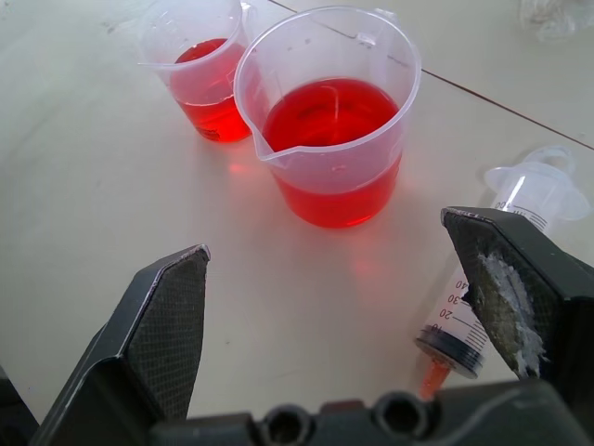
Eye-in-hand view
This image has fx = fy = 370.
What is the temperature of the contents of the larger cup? The temperature cannot be determined from the photograph.
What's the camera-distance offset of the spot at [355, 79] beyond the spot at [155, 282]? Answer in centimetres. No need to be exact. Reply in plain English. It's 15 centimeters deeper.
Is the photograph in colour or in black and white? In colour.
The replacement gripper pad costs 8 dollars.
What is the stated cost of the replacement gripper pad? 8 dollars.
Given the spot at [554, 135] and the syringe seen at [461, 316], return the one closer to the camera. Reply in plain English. The syringe seen at [461, 316] is in front.
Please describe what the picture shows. Two translucent plastic beakers containing red liquid and a syringe rest on a pale surface, with the dark fingers of a gripper in the foreground.
